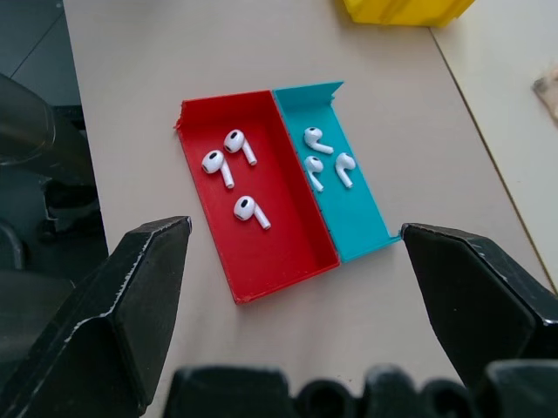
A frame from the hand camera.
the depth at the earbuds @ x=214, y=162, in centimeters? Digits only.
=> 26
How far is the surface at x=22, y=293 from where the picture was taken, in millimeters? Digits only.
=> 342
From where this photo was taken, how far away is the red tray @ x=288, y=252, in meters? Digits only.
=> 0.26
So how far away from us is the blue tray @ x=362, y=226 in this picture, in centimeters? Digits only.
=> 29
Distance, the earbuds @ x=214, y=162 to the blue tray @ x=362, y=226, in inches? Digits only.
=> 5
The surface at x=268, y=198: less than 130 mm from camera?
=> no
